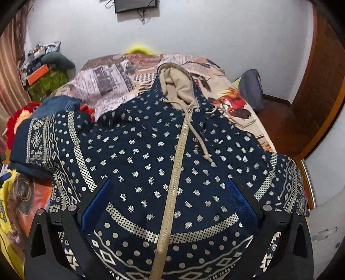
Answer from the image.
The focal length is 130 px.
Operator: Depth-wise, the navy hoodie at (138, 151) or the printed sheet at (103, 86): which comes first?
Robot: the navy hoodie
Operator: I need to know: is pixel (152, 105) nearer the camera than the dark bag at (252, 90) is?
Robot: yes
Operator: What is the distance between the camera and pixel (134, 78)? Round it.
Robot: approximately 52 centimeters
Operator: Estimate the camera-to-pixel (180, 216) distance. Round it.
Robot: approximately 17 centimeters
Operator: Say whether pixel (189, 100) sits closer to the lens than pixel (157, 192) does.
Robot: no
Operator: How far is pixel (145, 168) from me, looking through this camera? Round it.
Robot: approximately 22 centimeters
